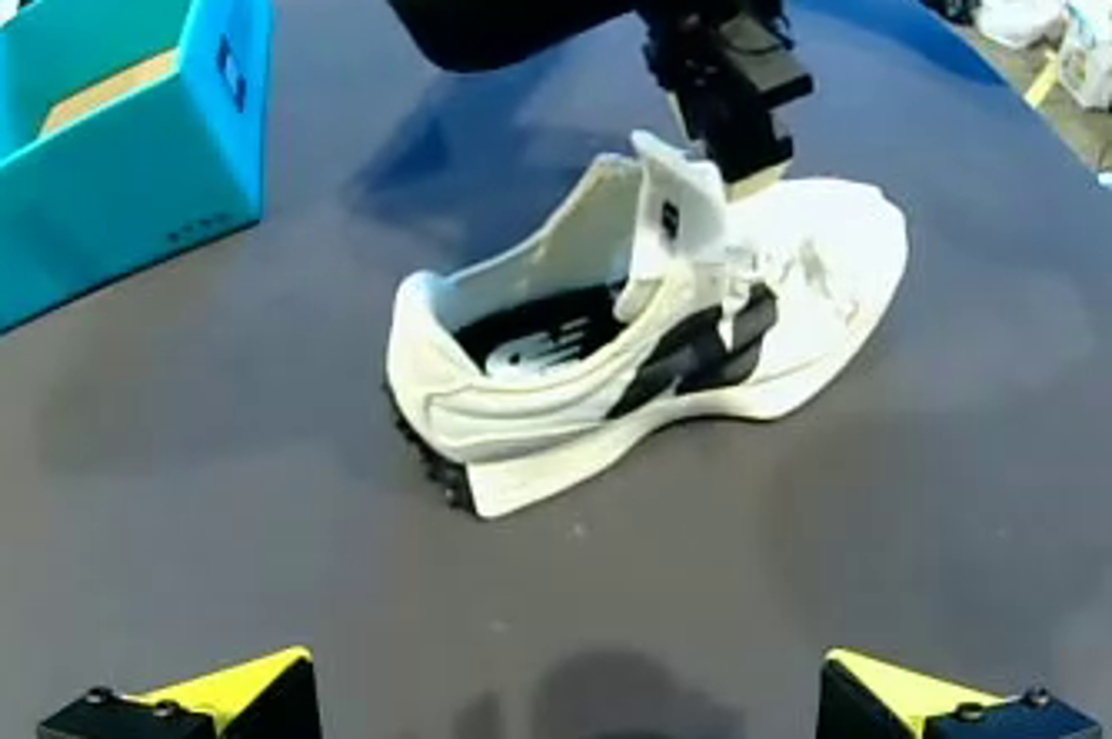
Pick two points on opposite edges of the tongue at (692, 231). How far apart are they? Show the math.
Actual size ≈ 3.7 cm
Opposite edges: (635, 226), (724, 235)
Size in the image = √((724 - 635)² + (235 - 226)²) = 89 px
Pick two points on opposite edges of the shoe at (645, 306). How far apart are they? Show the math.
Actual size ≈ 12.6 cm
Opposite edges: (595, 163), (685, 418)
Size in the image = √((685 - 595)² + (418 - 163)²) = 270 px
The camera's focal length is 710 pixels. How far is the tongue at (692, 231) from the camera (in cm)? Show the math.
Depth = focal length · actual size / size in the image = 710 · 3.7 / 89 = 29.5 cm
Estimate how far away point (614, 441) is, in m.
0.333
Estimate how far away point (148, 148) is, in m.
0.375
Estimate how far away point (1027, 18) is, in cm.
173.2
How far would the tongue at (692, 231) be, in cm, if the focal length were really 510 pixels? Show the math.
Depth = focal length · actual size / size in the image = 510 · 3.7 / 89 = 21.2 cm
